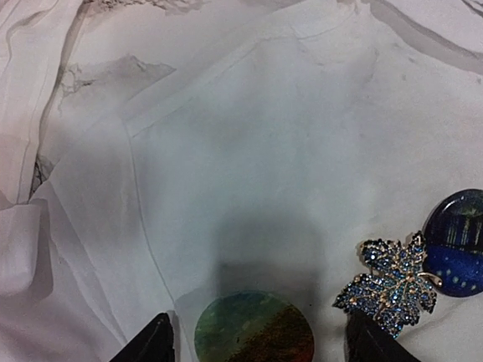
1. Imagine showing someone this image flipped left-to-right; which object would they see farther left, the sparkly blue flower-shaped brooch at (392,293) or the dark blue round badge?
the dark blue round badge
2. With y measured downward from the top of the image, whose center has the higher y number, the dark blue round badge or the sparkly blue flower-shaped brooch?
the sparkly blue flower-shaped brooch
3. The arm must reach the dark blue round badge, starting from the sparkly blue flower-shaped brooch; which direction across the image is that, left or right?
right
